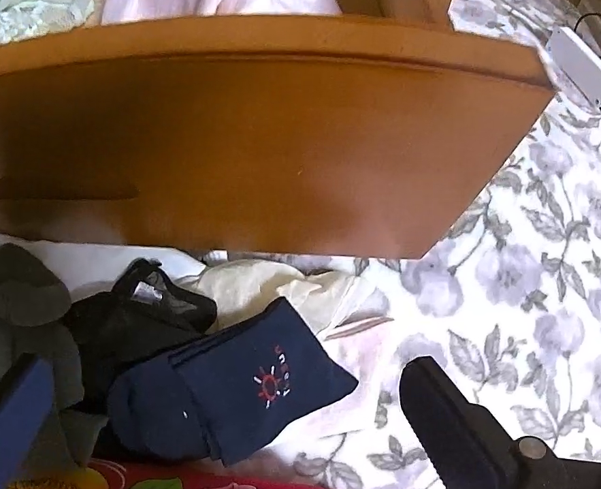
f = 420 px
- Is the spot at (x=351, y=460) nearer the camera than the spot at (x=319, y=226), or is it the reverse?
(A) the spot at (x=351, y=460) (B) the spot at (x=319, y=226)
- (B) the spot at (x=319, y=226)
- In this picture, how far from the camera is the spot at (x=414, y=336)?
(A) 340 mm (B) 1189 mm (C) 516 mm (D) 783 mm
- (A) 340 mm
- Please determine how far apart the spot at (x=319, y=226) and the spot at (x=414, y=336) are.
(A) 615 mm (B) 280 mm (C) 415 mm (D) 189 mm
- (D) 189 mm
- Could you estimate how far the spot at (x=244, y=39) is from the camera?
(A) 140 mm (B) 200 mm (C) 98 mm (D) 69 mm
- (C) 98 mm
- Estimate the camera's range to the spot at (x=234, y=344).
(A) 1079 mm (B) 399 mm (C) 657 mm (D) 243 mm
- (D) 243 mm
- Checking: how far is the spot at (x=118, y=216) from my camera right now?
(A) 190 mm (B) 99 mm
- (A) 190 mm
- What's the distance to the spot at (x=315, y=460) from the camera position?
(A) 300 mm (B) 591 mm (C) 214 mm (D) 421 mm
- (A) 300 mm
